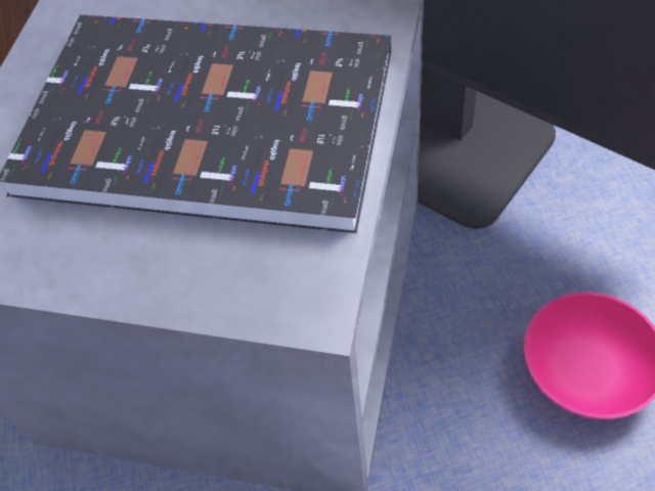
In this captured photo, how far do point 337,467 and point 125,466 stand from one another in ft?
0.688

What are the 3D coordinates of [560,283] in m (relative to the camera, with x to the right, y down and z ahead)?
(0.225, 0.037, 0.798)

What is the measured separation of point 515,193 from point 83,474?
500 millimetres

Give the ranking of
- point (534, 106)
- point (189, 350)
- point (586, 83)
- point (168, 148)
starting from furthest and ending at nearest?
point (534, 106), point (586, 83), point (168, 148), point (189, 350)

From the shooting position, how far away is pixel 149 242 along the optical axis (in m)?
0.519

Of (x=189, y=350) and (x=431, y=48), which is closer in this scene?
(x=189, y=350)

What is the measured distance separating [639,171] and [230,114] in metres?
0.503

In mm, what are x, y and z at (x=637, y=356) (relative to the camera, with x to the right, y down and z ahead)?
(277, 100, 739)

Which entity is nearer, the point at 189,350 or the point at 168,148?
the point at 189,350

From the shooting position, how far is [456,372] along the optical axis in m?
0.754

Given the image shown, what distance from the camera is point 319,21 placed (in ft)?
2.041

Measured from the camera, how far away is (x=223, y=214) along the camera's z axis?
0.522m

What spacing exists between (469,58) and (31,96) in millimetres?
399

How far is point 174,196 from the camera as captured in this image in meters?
0.516

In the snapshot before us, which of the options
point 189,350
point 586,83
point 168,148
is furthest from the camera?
point 586,83

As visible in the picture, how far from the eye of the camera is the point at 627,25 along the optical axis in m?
0.644

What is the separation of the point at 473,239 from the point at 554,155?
14.2cm

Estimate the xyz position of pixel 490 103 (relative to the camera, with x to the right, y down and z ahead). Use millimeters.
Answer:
(182, -158, 921)

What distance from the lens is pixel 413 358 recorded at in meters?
0.765

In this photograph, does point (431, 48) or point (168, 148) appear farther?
point (431, 48)

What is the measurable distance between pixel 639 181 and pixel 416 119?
0.280 m

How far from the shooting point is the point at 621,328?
752mm

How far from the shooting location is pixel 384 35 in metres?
0.584
